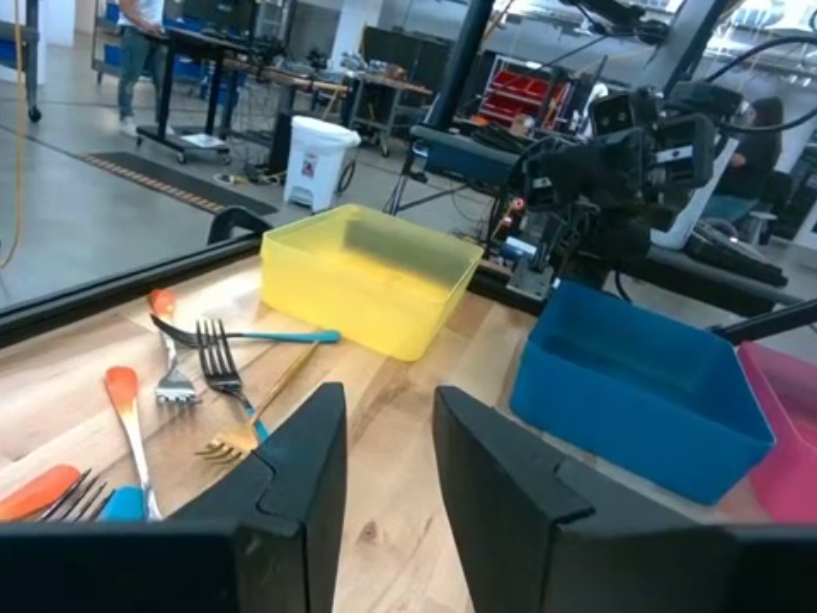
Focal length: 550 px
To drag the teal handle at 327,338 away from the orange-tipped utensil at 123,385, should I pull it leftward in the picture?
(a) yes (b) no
(b)
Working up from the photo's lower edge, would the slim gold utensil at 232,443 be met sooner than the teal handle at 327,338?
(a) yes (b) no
(a)
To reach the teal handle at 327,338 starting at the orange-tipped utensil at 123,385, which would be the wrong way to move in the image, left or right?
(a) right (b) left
(b)
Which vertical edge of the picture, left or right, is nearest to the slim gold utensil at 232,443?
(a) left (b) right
(a)
